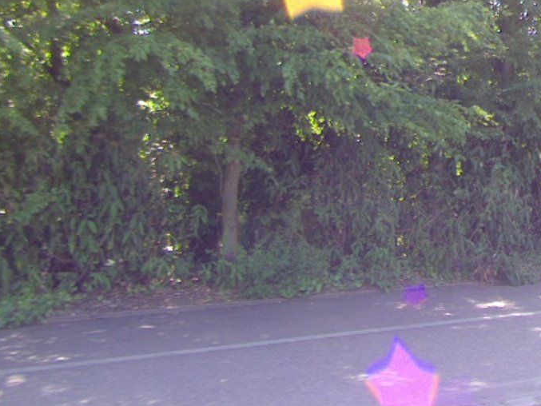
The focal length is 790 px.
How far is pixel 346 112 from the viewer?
27.5 ft

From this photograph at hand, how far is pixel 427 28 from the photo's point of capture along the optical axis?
8378mm

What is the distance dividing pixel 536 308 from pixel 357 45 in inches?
137

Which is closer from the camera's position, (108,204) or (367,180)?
(108,204)

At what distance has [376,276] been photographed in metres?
9.87

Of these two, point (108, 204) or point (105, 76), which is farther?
point (108, 204)

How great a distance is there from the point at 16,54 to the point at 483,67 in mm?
8405

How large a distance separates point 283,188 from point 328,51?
2285mm

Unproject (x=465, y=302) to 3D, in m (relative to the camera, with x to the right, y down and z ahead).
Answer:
(2.26, 1.12, 8.95)

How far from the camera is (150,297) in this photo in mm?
9113

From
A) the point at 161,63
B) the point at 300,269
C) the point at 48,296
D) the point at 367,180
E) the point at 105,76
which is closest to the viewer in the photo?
the point at 105,76

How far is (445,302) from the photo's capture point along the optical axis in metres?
9.13

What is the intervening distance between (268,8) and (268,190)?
101 inches

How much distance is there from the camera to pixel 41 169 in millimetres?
9751

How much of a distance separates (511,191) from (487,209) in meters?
1.53

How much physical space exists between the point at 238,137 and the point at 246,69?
1.42m

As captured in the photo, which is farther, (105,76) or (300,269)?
(300,269)

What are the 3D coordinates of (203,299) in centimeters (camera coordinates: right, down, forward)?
(-73, 104, 921)

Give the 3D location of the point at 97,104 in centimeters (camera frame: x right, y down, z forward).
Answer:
(-162, -91, 783)

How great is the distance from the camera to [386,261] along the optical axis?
10.6 meters

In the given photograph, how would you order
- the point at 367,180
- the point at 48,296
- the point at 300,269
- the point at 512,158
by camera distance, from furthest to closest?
the point at 512,158 → the point at 367,180 → the point at 300,269 → the point at 48,296

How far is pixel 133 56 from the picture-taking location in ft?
24.7

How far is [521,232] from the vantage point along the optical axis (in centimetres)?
1162
